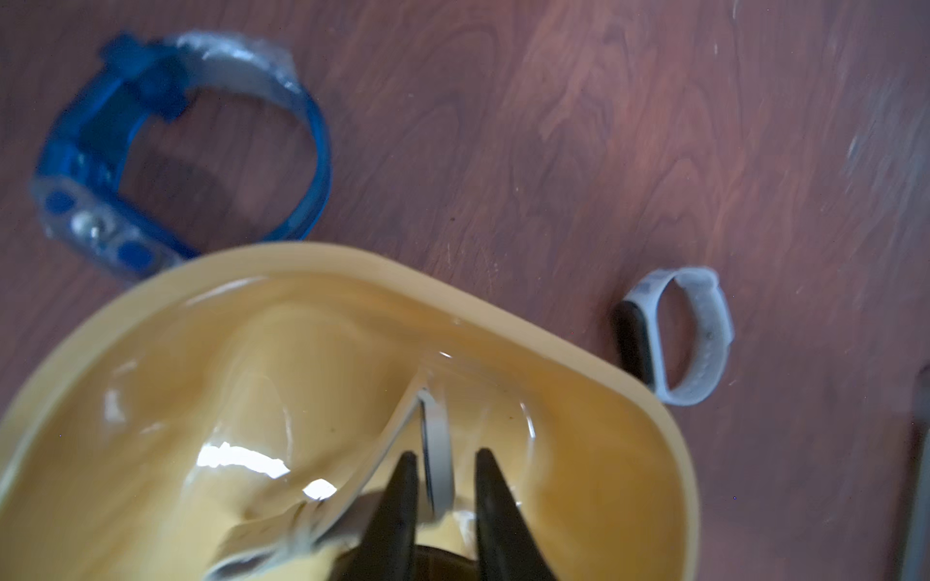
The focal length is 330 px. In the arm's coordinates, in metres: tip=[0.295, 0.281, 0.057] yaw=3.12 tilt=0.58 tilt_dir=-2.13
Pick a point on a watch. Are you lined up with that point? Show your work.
Watch: pixel (437, 441)
Spot straight below the gripper: (451, 471)
Offset right in the image ≈ -0.005 m
Offset up in the image ≈ 0.010 m
Image right, in the arm's axes = (cos(yaw), sin(yaw)) = (cos(3.12), sin(3.12)) = (-1.000, 0.022)
Image up, in the arm's axes = (-sin(yaw), cos(yaw)) = (-0.022, -1.000)
Move = offset right * image right + offset up * image up = -0.005 * (-1.000, 0.022) + 0.010 * (-0.022, -1.000) = (0.005, -0.010) m
Target = tip + move = (0.295, 0.281) + (0.005, -0.010) = (0.300, 0.271) m
Length of the move = sqrt(0.005^2 + (-0.010)^2) = 0.011 m
Lined up (within 0.02 m)? 0.011 < 0.02, so yes
